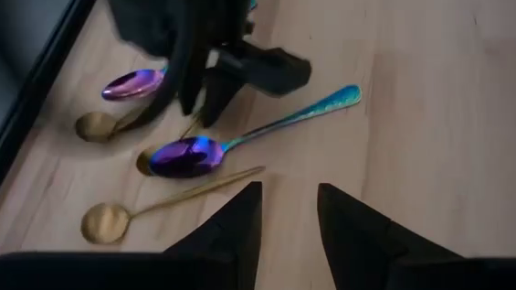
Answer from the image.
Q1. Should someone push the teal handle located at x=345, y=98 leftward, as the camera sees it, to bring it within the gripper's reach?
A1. yes

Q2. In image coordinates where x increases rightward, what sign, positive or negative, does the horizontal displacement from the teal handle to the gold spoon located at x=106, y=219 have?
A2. negative

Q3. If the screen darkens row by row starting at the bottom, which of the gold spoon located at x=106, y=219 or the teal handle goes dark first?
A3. the gold spoon

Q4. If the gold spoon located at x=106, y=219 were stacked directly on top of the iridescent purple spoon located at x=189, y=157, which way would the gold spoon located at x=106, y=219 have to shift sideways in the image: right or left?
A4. right

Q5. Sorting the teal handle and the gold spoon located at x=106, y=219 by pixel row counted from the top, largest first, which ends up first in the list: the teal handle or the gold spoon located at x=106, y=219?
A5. the gold spoon

